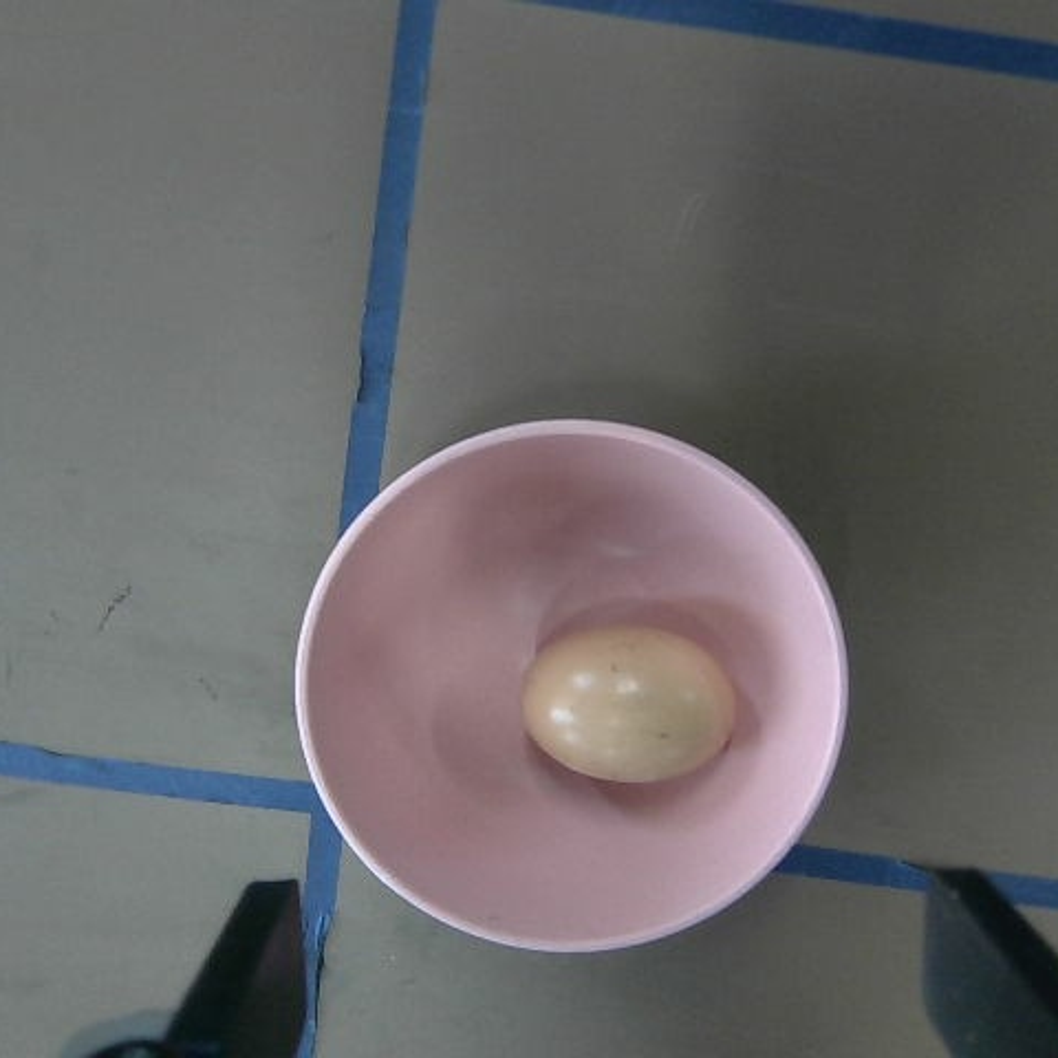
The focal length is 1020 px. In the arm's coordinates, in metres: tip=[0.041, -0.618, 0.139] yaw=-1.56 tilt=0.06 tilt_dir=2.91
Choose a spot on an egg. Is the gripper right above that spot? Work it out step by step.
Egg: pixel (631, 704)
Going straight down, the gripper lands at: (578, 682)
Offset right in the picture ≈ 0.014 m
Offset up in the picture ≈ -0.005 m
Picture right, in the arm's axes = (cos(yaw), sin(yaw)) = (cos(-1.56), sin(-1.56)) = (0.011, -1.000)
Picture up, in the arm's axes = (-sin(yaw), cos(yaw)) = (1.000, 0.011)
Move = offset right × picture right + offset up × picture up = 0.014 × (0.011, -1.000) + (-0.005) × (1.000, 0.011) = (-0.005, -0.014) m
Target = tip + move = (0.041, -0.618) + (-0.005, -0.014) = (0.036, -0.632) m
Distance to move = √((-0.005)² + (-0.014)²) = 0.015 m
Lined up (within 0.02 m)? 0.015 < 0.02, so yes
